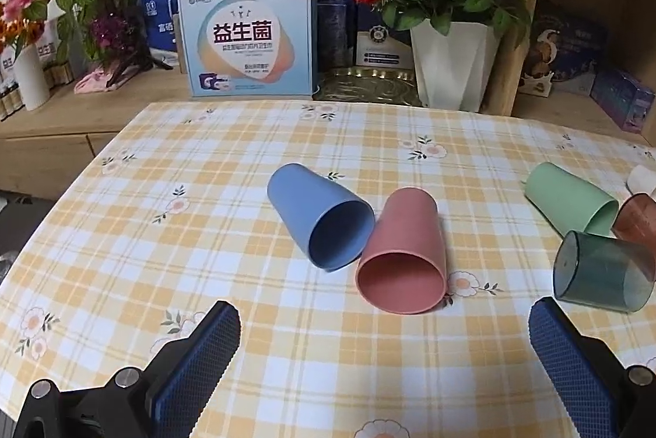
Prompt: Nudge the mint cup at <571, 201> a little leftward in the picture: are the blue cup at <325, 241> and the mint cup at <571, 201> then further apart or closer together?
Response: closer together

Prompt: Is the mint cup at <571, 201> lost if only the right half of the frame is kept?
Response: no

